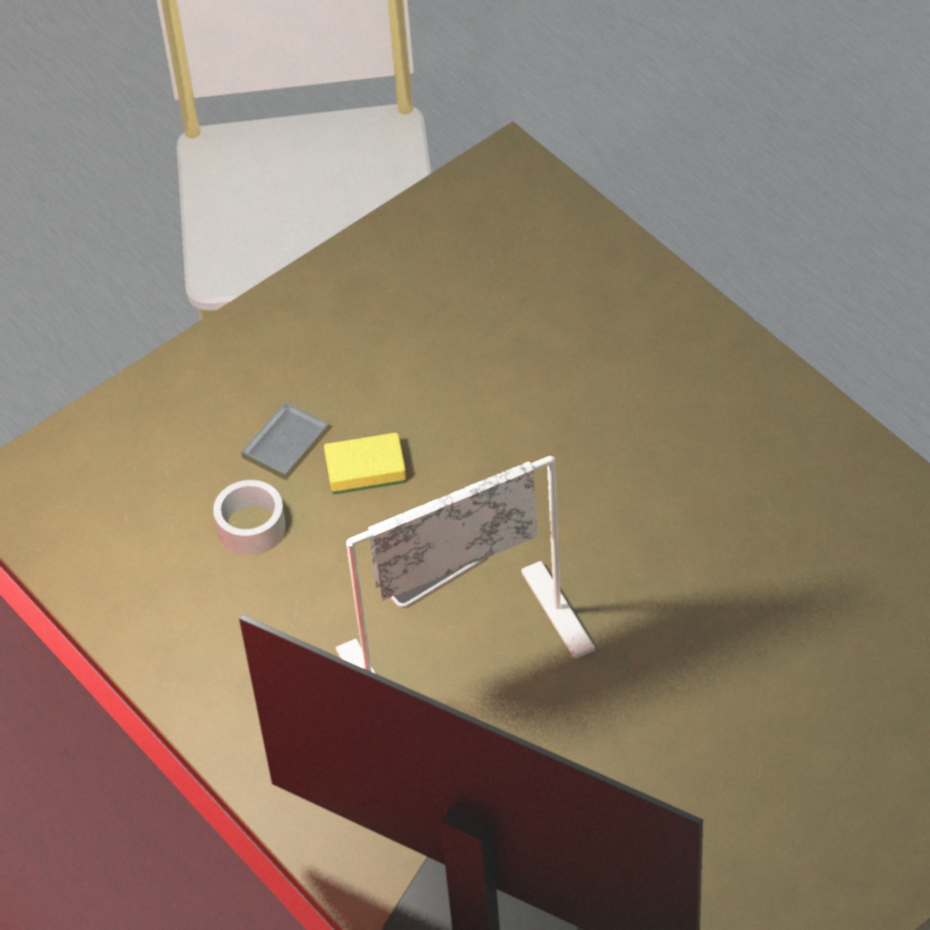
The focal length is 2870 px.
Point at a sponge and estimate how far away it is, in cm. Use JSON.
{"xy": [365, 463], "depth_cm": 402.7}
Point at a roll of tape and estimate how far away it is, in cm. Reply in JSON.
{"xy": [245, 498], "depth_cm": 401.5}
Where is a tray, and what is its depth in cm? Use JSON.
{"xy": [285, 441], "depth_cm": 409.4}
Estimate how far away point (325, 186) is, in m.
4.998
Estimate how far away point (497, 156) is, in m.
4.418
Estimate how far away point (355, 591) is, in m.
3.640
